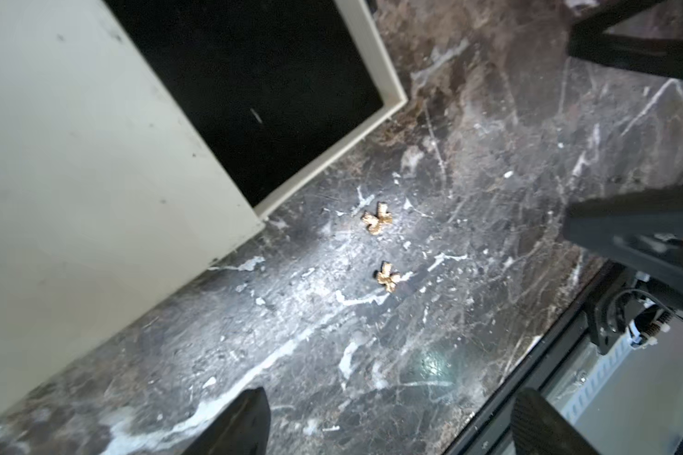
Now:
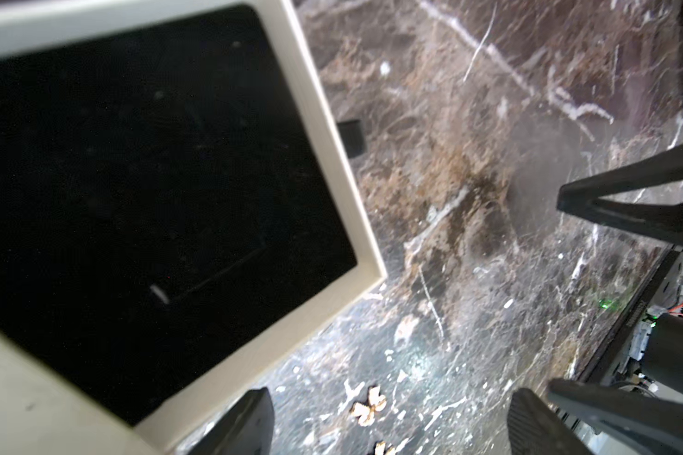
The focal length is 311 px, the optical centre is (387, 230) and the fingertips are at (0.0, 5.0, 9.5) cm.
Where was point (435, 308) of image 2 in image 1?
[438, 149]
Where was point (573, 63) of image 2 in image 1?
out of view
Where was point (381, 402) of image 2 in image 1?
[388, 219]
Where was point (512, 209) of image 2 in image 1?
[511, 77]
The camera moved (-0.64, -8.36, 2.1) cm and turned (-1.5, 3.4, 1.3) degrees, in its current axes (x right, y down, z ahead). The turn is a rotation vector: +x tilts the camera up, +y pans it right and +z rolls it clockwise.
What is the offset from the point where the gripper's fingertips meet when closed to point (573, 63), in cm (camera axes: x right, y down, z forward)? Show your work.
Same point in image 1: out of view, so can't triangulate
Depth: about 17.6 cm
Right of the camera: about 10.5 cm
Down from the camera: about -8.8 cm
From the fingertips = (right, down, depth) - fingertips = (10.5, -8.8, 17.6) - (0.0, 5.0, 9.5) = (10.5, -13.8, 8.1) cm
Between the fingers? no
